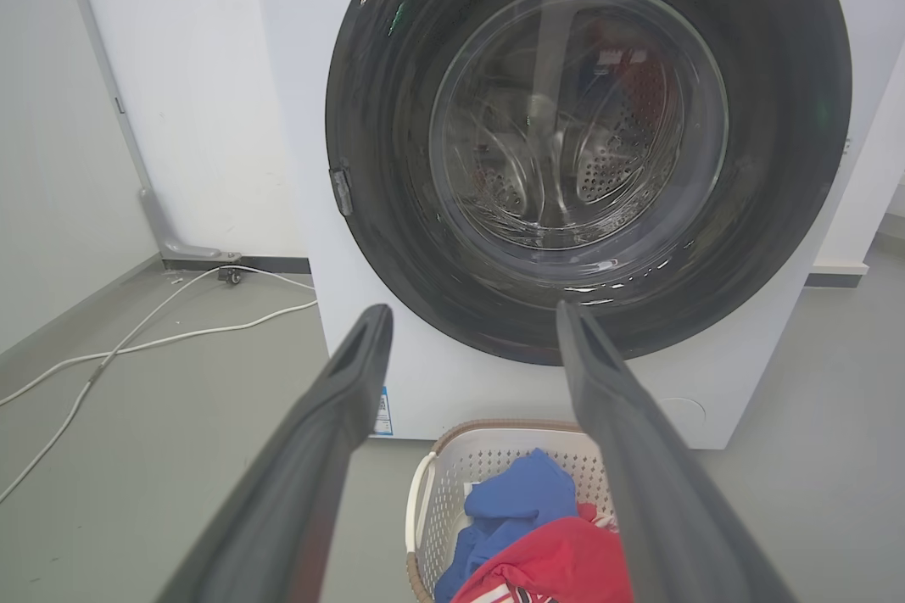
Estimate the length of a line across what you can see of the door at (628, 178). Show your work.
True size ≈ 48.8 cm
Endpoints: (330, 178), (833, 178)
Size in pixels = 833 − 330 = 503 px
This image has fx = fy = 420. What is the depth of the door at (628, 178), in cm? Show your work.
Depth = focal length × true size / size in pixels = 420 × 48.8 / 503 = 40.7 cm
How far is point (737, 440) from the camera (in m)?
0.709
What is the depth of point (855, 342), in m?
0.944
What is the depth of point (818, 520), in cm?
58.5
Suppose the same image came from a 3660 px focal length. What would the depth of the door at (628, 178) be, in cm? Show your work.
Depth = focal length × true size / size in pixels = 3660 × 48.8 / 503 = 355.1 cm
